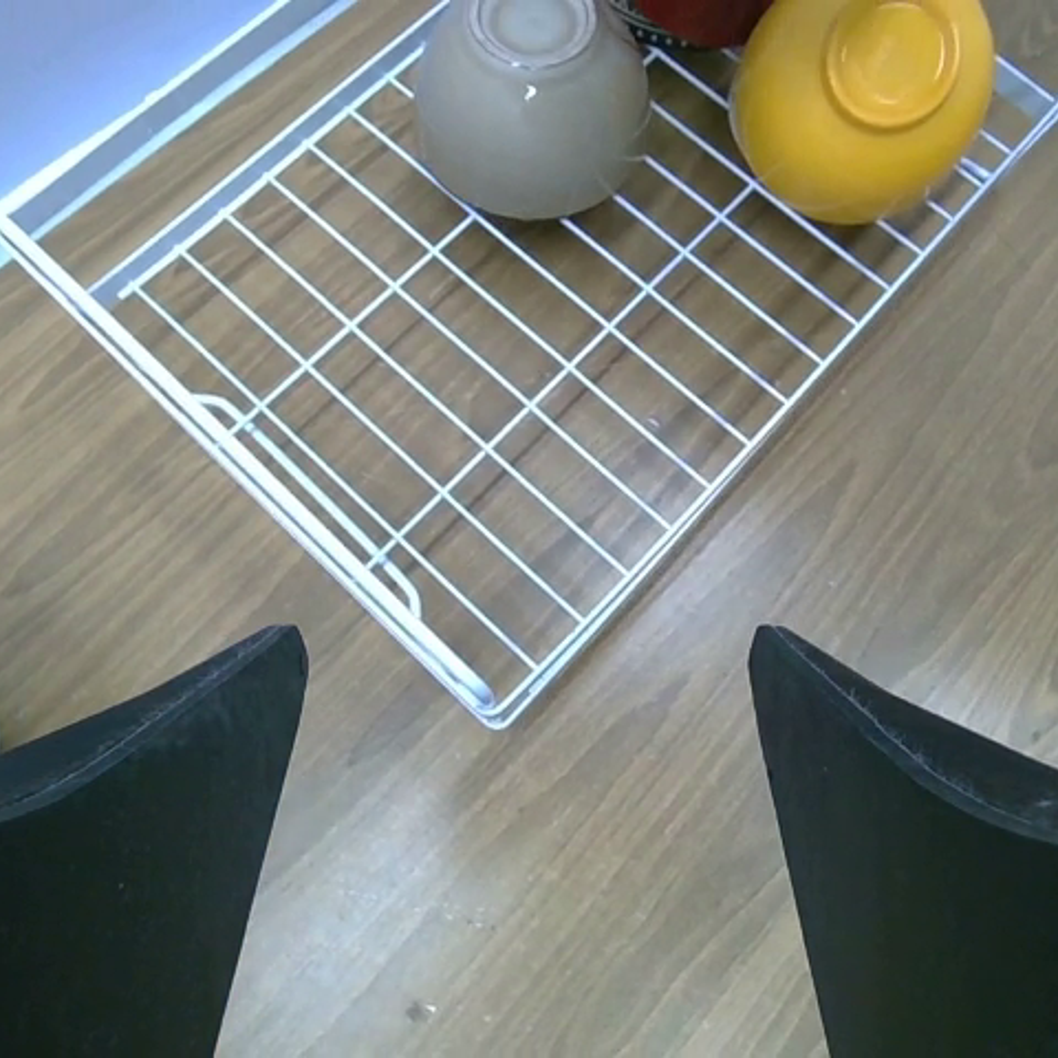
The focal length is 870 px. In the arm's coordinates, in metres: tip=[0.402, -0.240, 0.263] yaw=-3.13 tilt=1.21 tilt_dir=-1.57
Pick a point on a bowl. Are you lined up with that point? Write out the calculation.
Bowl: pixel (534, 87)
Where the gripper would land if it went straight down: (533, 765)
Error right in the image ≈ 0.000 m
Error up in the image ≈ 0.258 m
Image right, in the arm's axes = (cos(yaw), sin(yaw)) = (cos(-3.13), sin(-3.13)) = (-1.000, -0.012)
Image up, in the arm's axes = (-sin(yaw), cos(yaw)) = (0.012, -1.000)
Move = error right × image right + error up × image up = 0.000 × (-1.000, -0.012) + 0.258 × (0.012, -1.000) = (0.003, -0.258) m
Target = tip + move = (0.402, -0.240) + (0.003, -0.258) = (0.405, -0.498) m
Distance to move = √(0.003² + (-0.258)²) = 0.258 m
Lined up (within 0.02 m)? 0.258 ≥ 0.02, so no
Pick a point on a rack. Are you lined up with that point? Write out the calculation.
Rack: pixel (490, 413)
Where the gripper would land if it went straight down: (533, 765)
Error right in the image ≈ -0.022 m
Error up in the image ≈ 0.165 m
Image right, in the arm's axes = (cos(yaw), sin(yaw)) = (cos(-3.13), sin(-3.13)) = (-1.000, -0.012)
Image up, in the arm's axes = (-sin(yaw), cos(yaw)) = (0.012, -1.000)
Move = error right × image right + error up × image up = -0.022 × (-1.000, -0.012) + 0.165 × (0.012, -1.000) = (0.024, -0.165) m
Target = tip + move = (0.402, -0.240) + (0.024, -0.165) = (0.426, -0.405) m
Distance to move = √(0.024² + (-0.165)²) = 0.167 m
Lined up (within 0.02 m)? 0.167 ≥ 0.02, so no
